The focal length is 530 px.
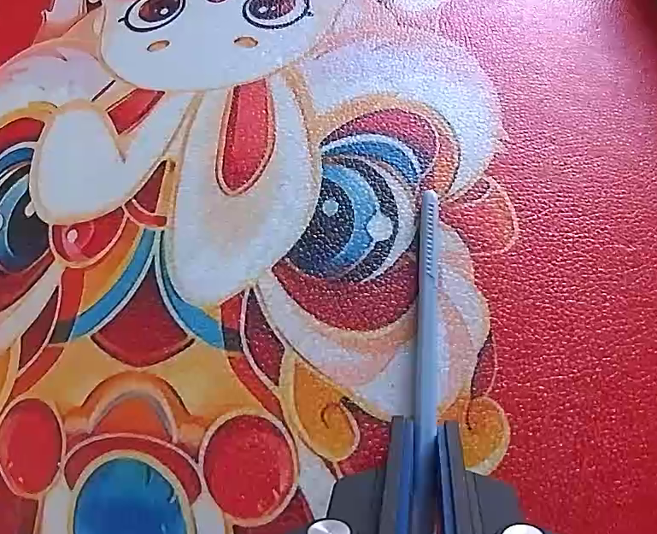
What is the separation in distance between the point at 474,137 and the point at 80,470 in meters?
0.159

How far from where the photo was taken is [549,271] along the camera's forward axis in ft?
0.486

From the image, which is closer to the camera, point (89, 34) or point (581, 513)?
point (581, 513)

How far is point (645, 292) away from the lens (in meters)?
0.145

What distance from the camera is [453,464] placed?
100 mm

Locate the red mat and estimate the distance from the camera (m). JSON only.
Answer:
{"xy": [594, 262], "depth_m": 0.149}

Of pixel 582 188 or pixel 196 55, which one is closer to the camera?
pixel 582 188

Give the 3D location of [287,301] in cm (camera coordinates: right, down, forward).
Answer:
(-1.1, 0.9, 14.4)

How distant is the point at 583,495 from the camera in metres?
0.119

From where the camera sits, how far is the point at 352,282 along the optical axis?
0.480 feet

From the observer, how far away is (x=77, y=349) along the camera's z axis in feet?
0.452

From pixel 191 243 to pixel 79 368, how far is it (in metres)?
0.049

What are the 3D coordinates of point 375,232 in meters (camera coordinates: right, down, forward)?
(0.014, -0.010, 0.153)

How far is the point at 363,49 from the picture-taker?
0.187m

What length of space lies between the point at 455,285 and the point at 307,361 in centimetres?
4.7

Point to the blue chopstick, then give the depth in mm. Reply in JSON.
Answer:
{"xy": [427, 313], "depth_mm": 141}

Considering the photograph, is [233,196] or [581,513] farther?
[233,196]

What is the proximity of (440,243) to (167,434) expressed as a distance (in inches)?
3.68

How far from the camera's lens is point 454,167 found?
0.536 feet
